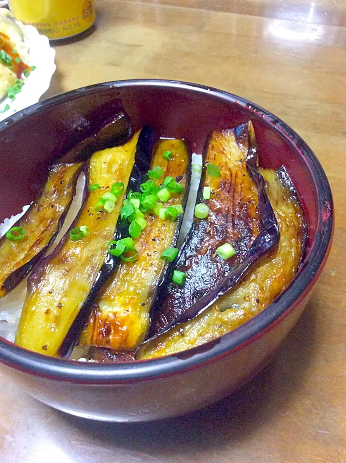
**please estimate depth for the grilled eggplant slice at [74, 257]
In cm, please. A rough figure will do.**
23

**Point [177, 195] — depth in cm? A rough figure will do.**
25

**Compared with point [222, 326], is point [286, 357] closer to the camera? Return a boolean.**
False

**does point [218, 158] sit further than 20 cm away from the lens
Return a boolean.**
True

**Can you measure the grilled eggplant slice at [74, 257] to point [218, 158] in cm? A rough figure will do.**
8

